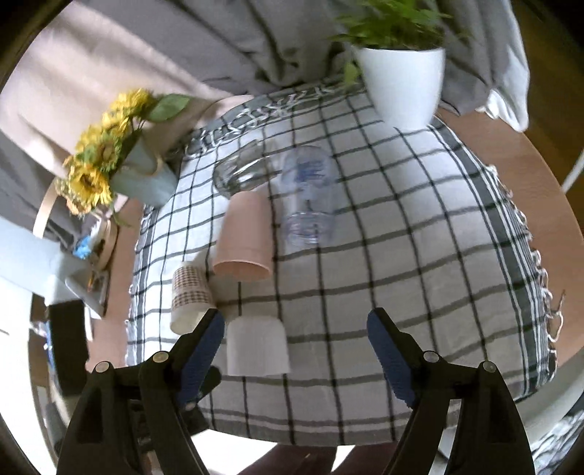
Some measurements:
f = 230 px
Operator: If every pixel's y were replaced by height minus y, which side would the white plant pot at (402, 81) land on, left or right?
Robot: right
Operator: Sliding the white plant pot at (402, 81) straight sideways out of the frame, which way is the longer trip, left or right?
Robot: left
